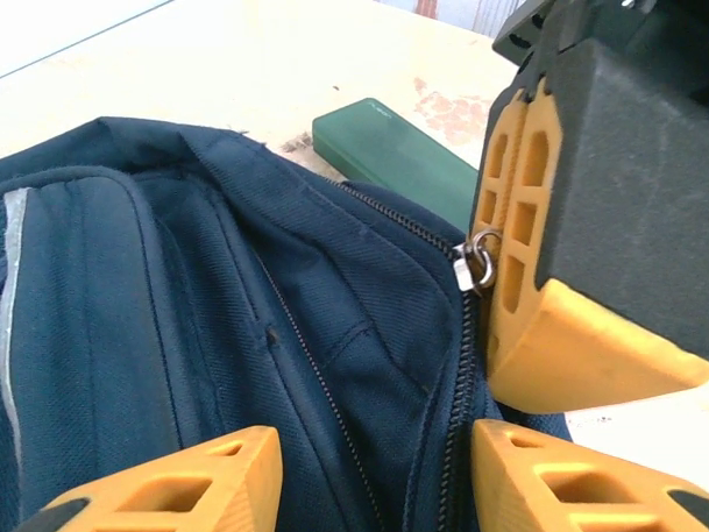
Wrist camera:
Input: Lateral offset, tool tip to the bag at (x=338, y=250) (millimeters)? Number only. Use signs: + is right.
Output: -12
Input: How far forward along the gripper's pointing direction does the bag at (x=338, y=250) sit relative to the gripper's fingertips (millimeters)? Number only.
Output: 59
